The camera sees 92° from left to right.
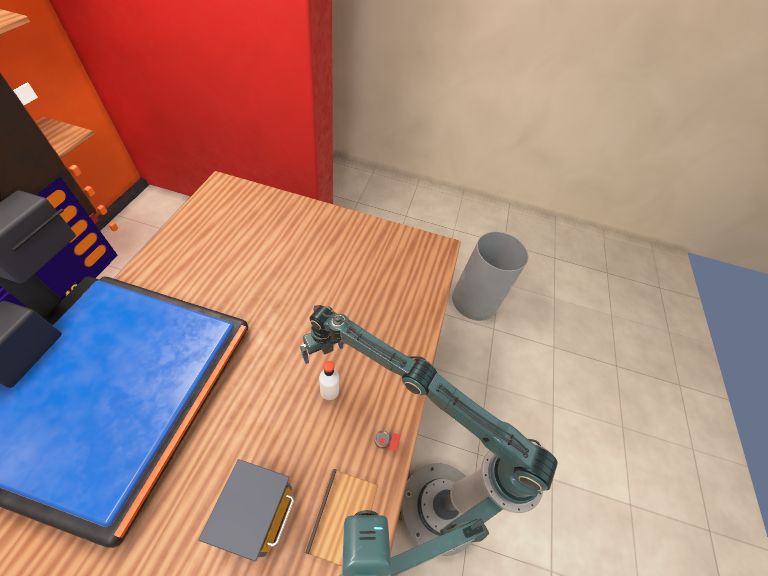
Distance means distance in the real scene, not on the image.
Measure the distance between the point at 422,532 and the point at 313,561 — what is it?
33.41 inches

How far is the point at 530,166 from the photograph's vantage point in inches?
113.02

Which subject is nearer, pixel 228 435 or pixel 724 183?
pixel 228 435

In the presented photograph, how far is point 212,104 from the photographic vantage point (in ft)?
6.914

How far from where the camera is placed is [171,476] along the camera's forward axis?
1098 mm

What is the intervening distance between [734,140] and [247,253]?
302.4 cm

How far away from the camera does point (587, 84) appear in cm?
234.3

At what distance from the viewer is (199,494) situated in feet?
3.542

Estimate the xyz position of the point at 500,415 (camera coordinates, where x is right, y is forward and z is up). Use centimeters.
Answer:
(65.8, 209.3, -72.1)

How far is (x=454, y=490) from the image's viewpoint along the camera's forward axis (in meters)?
1.401

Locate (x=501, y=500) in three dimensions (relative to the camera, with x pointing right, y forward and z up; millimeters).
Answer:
(322, 1014, -582)

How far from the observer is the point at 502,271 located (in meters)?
2.039

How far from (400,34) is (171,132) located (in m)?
1.607

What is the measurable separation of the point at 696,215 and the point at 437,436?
8.552 feet

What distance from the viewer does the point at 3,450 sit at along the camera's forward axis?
1.013 m

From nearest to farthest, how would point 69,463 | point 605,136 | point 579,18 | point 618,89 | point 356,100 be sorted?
point 69,463 → point 579,18 → point 618,89 → point 605,136 → point 356,100

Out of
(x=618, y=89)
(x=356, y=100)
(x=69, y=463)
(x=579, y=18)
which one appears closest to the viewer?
(x=69, y=463)

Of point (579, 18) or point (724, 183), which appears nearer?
point (579, 18)

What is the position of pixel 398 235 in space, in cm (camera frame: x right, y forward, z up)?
(6.9, 176.8, 25.1)

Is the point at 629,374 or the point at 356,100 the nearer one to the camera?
the point at 629,374

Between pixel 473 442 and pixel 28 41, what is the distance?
307.4 cm

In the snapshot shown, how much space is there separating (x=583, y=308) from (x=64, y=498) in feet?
9.187

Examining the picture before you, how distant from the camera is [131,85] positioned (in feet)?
7.096
